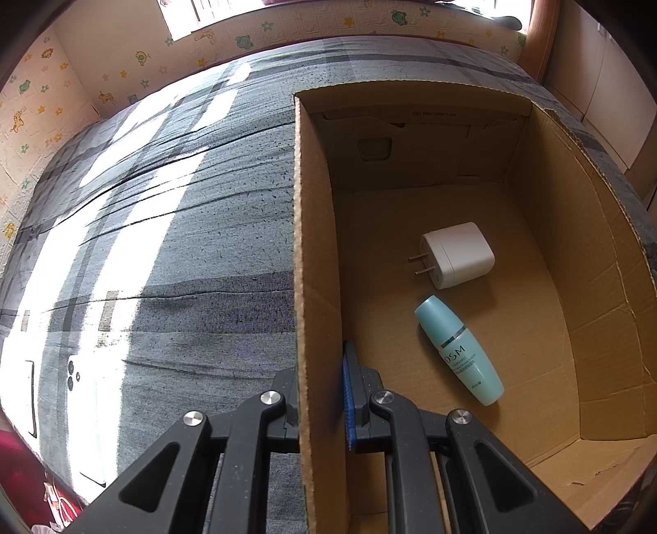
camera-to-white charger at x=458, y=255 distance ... 16.4 cm
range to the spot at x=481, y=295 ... 17.6 cm
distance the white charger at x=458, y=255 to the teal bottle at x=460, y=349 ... 6.8 cm
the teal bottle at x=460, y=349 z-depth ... 14.0 cm
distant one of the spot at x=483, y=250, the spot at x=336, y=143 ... The spot at x=336, y=143
